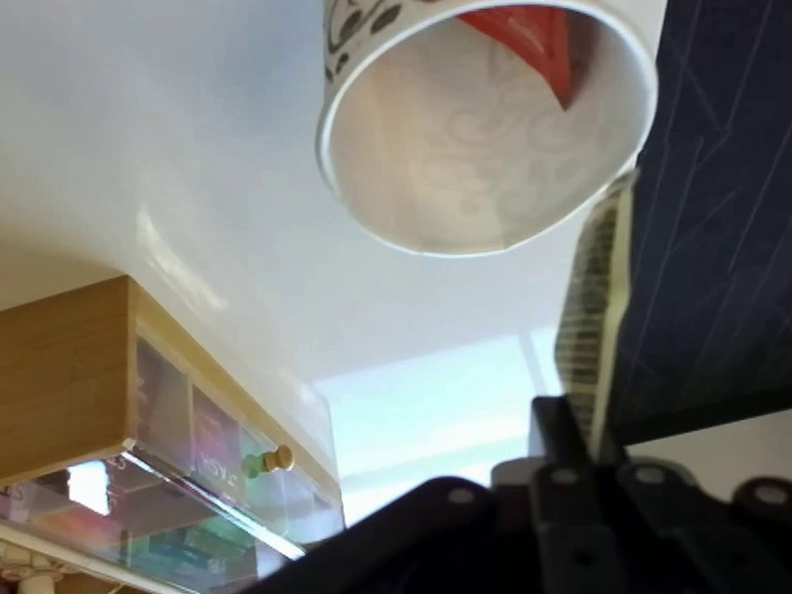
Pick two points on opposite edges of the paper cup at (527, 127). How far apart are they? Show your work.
True size ≈ 8.7 cm
Endpoints: (318, 127), (649, 127)
Apparent size = 649 - 318 = 331 px
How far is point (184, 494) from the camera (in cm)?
39.6
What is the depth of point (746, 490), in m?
0.12
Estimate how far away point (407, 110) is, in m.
0.24
